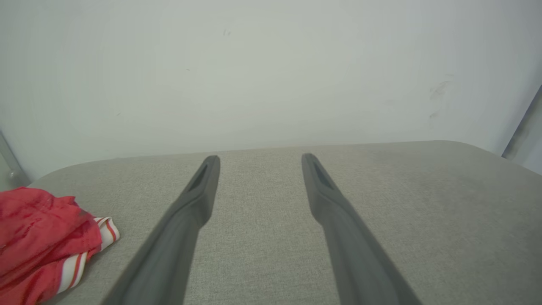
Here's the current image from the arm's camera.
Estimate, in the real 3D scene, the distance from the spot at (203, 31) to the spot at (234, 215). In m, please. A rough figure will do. 0.47 m or so.
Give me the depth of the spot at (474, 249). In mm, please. I'd say 246 mm.
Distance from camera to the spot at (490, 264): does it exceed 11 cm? Yes
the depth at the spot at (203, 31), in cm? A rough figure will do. Around 53 cm.
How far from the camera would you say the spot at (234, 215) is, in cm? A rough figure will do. Maybe 29 cm.
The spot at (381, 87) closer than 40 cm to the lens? No
